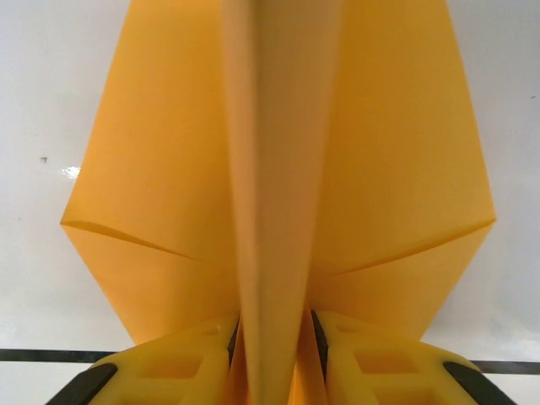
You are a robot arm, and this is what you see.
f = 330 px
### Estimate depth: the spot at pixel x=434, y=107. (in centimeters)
It's about 7.9 centimeters away.

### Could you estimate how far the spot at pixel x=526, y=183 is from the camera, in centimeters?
8.4 centimeters from the camera.

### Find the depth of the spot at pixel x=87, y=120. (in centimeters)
The depth is 8.4 centimeters.

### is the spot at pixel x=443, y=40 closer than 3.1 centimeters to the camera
no

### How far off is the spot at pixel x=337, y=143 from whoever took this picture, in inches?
Depth: 3.1 inches.

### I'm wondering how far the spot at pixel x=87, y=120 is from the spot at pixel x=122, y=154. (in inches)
Approximately 0.6 inches.

